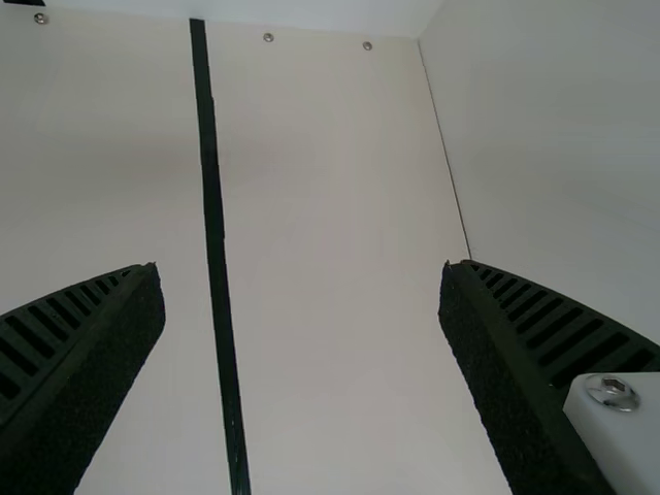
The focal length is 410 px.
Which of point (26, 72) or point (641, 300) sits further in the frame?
point (26, 72)

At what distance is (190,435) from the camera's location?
0.38m

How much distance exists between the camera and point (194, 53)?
492 mm

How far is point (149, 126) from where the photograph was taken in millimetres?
451

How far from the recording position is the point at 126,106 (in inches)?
17.72

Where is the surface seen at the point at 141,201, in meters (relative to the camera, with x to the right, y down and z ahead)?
(-0.200, -0.048, 0.426)

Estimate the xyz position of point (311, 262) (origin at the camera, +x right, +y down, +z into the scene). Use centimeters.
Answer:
(-2.1, 1.8, 45.9)

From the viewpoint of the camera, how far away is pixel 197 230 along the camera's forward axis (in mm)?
434

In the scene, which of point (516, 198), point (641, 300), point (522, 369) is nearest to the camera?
point (522, 369)

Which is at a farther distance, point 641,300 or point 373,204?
point 373,204

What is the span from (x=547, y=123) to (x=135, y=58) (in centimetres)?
46.0

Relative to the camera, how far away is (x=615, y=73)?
0.34 metres

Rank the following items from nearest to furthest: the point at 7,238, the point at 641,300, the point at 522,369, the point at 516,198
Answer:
the point at 522,369
the point at 641,300
the point at 7,238
the point at 516,198

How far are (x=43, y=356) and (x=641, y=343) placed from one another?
0.375 feet

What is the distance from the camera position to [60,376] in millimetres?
71

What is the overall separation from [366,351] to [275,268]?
0.444ft

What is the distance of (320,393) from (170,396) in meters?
0.15

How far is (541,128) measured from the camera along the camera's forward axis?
409mm

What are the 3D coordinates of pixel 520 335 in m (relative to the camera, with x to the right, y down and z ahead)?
(0.038, 0.018, 0.081)

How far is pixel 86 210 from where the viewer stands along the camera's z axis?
1.339ft

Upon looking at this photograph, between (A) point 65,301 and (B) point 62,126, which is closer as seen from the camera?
(A) point 65,301

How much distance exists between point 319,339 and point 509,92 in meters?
0.34

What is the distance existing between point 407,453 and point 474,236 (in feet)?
0.88
